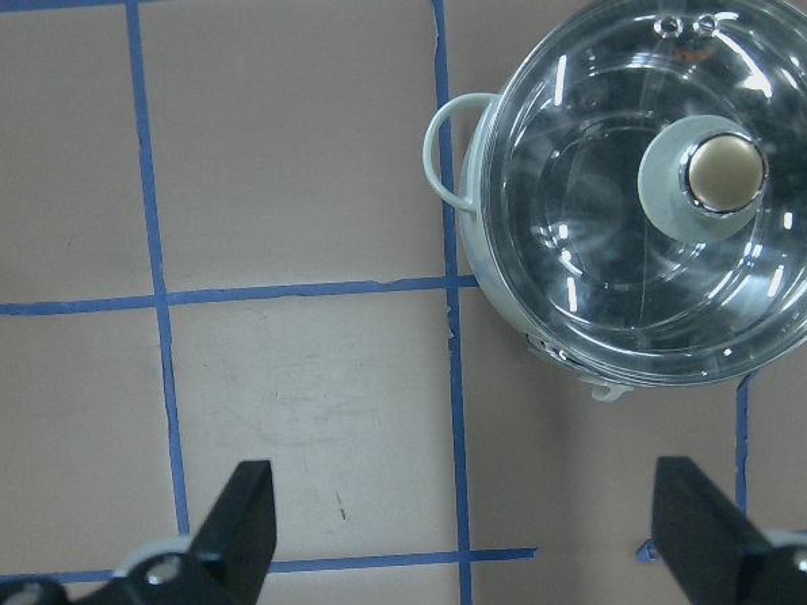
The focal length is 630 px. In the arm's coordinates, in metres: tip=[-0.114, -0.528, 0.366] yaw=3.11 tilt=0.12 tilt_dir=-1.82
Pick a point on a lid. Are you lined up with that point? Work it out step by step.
Lid: pixel (611, 230)
Spot straight below the gripper: (430, 330)
Error right in the picture ≈ 0.124 m
Error up in the picture ≈ 0.075 m
Picture right, in the arm's axes = (cos(yaw), sin(yaw)) = (cos(3.11), sin(3.11)) = (-1.000, 0.032)
Picture up, in the arm's axes = (-sin(yaw), cos(yaw)) = (-0.032, -1.000)
Move = error right · picture right + error up · picture up = 0.124 · (-1.000, 0.032) + 0.075 · (-0.032, -1.000) = (-0.126, -0.071) m
Target = tip + move = (-0.114, -0.528) + (-0.126, -0.071) = (-0.240, -0.599) m
Distance to move = √((-0.126)² + (-0.071)²) = 0.145 m
Lined up (within 0.02 m)? 0.145 ≥ 0.02, so no
